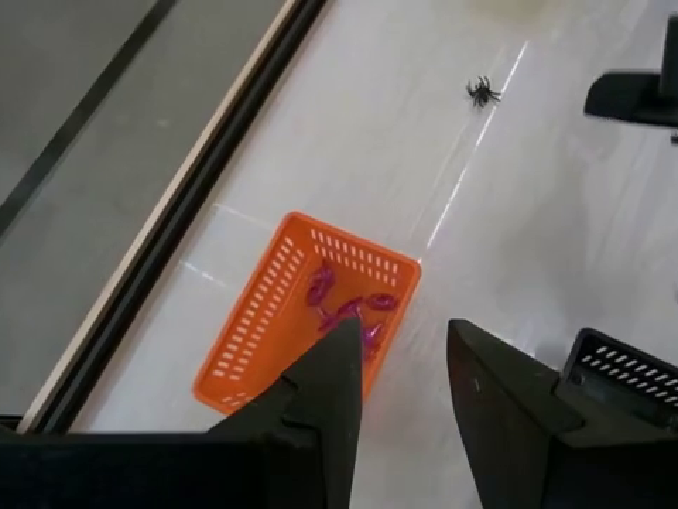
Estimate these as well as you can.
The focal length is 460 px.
- What distance separates the orange basket located at x=278, y=314 from the camera?
a: 15.0 inches b: 102.8 inches c: 28.5 inches d: 54.1 inches
- a
- I'm aiming for the orange basket located at x=278, y=314: left or right from here?
a: left b: right
- a
